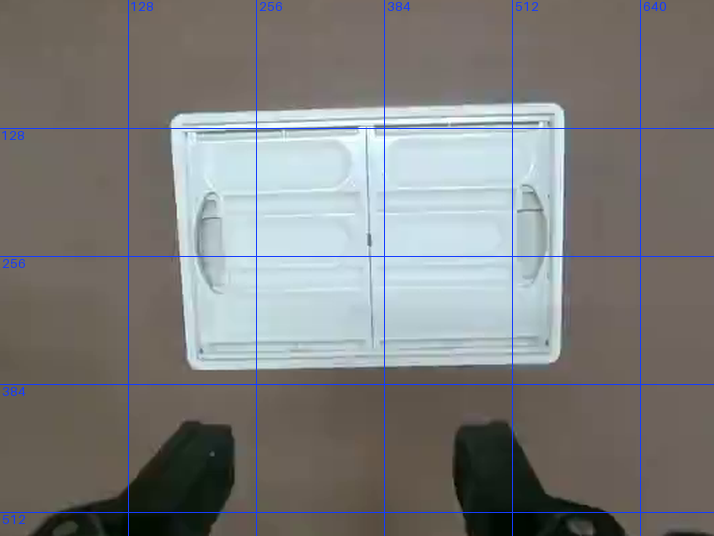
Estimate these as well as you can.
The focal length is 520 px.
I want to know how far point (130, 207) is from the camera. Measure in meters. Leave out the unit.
0.616
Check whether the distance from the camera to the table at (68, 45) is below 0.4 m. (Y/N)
N
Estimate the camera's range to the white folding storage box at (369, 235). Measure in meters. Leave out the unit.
0.576
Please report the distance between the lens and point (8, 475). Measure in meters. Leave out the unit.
0.664
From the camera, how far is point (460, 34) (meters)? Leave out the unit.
0.572
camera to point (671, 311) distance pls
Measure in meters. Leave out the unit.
0.581
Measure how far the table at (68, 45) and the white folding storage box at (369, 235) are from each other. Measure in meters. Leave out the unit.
0.401
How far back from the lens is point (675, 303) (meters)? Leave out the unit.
0.580
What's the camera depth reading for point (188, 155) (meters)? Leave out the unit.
0.574
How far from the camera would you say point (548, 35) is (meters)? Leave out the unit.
0.566
